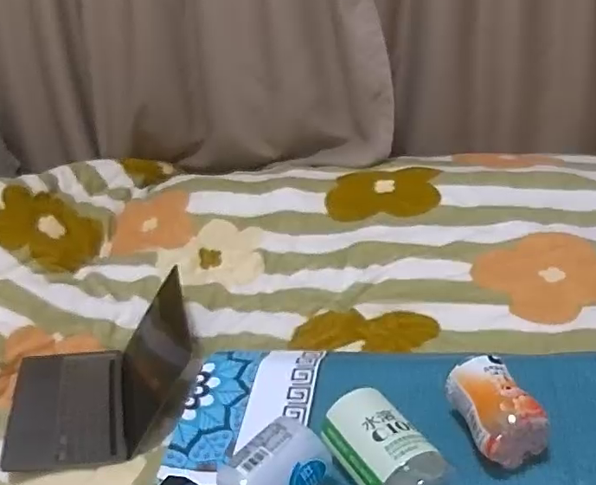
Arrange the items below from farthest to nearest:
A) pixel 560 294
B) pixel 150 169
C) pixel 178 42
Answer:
pixel 150 169 → pixel 178 42 → pixel 560 294

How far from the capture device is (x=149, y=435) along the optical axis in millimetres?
730

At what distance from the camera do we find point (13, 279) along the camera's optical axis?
1050 mm

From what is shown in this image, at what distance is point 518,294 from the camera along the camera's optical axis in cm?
85.6

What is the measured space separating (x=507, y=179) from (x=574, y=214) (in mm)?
199

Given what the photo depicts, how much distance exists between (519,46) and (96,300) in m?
1.23

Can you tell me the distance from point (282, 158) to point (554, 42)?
0.85 m

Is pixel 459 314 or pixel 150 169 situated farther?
pixel 150 169

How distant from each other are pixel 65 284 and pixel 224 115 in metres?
0.67

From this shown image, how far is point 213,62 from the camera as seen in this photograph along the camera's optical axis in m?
1.43

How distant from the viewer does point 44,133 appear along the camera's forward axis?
60.82 inches

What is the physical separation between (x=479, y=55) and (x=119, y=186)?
1.07 m

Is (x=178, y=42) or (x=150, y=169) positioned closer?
(x=178, y=42)

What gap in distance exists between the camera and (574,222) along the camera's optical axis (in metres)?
1.02

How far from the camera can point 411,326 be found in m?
0.84

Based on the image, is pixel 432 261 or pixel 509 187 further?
pixel 509 187

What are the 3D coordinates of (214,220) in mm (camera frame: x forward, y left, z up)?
(1249, 198, 55)

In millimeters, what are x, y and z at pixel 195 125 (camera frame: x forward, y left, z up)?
(1620, 327, 365)

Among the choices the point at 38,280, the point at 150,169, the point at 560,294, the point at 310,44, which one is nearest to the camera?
the point at 560,294

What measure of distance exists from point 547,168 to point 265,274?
0.75m

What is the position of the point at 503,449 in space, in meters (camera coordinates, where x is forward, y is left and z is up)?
(0.357, -0.151, -0.154)

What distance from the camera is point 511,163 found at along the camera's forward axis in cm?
129.3

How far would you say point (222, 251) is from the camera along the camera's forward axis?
114.7 centimetres
